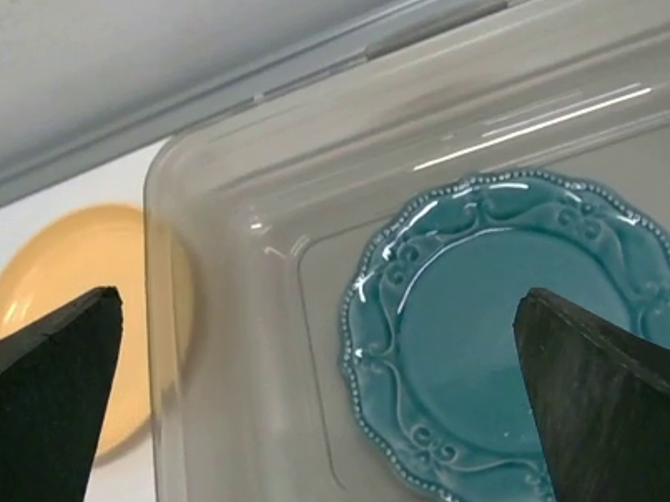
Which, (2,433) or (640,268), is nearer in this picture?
(2,433)

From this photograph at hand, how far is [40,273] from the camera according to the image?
53.5 centimetres

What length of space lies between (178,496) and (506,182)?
0.262 m

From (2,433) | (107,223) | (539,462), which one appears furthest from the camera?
(107,223)

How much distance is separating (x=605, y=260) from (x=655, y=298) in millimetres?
34

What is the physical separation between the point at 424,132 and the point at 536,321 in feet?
1.152

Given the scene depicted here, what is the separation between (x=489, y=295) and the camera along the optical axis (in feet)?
1.303

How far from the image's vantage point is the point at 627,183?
40.8 centimetres

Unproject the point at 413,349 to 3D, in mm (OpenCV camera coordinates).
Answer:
(47, 59, 401)

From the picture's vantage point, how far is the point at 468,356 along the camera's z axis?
38.8cm

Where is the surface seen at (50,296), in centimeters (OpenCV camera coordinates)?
(-22.8, 3.6, 52.4)

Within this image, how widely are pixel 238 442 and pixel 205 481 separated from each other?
0.074m

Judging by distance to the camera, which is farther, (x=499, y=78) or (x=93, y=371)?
(x=499, y=78)

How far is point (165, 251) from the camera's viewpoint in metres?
0.458

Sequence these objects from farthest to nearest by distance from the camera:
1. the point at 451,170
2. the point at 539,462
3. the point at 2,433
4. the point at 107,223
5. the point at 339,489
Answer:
1. the point at 107,223
2. the point at 451,170
3. the point at 339,489
4. the point at 539,462
5. the point at 2,433

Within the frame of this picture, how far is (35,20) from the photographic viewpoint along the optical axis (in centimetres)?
51.8

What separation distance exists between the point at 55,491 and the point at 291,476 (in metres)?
0.314

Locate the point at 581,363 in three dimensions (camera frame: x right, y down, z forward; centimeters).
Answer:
(4.2, 1.9, 11.4)

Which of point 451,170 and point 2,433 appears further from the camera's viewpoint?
point 451,170

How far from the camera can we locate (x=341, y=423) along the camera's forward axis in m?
0.415

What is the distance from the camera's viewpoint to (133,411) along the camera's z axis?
45.7cm

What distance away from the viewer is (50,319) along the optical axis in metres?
0.122

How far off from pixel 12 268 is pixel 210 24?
26.3 cm
